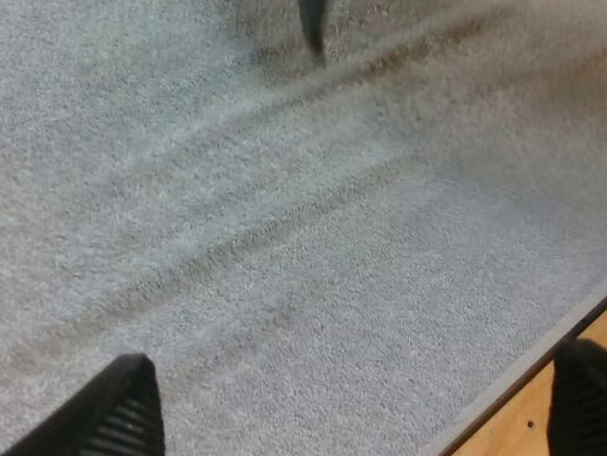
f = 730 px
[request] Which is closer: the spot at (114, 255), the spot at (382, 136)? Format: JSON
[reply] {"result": "spot at (114, 255)"}
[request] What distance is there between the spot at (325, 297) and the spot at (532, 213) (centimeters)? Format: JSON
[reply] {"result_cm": 14.9}
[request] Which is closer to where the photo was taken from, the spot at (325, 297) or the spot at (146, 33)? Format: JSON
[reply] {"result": "spot at (325, 297)"}
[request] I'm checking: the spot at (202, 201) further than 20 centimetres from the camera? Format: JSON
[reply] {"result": true}
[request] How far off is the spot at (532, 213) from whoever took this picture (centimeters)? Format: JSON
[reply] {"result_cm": 43.9}
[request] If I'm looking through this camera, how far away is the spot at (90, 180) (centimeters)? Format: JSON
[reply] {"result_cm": 38.2}
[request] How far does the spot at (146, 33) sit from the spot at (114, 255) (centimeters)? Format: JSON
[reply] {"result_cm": 15.7}
